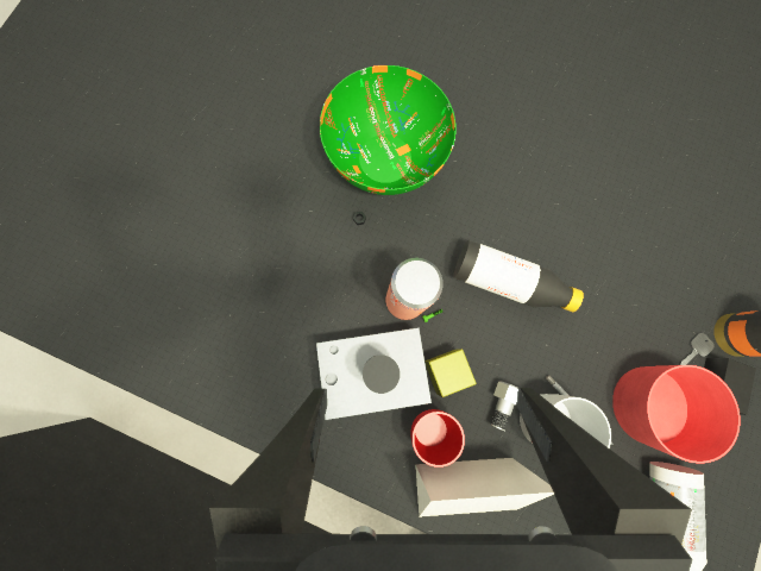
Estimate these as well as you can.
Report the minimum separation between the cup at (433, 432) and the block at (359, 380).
about 0.3 in
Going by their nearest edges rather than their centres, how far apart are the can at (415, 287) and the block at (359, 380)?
about 0.6 in
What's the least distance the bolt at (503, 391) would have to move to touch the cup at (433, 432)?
about 1.9 in
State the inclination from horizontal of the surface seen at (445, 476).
about 90°
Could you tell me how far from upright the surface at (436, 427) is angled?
about 90°
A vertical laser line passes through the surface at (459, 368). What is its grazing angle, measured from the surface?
about 90°
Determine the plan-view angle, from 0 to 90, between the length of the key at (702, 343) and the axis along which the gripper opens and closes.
about 40°
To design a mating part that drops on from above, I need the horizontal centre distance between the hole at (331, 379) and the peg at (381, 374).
about 2.3 in
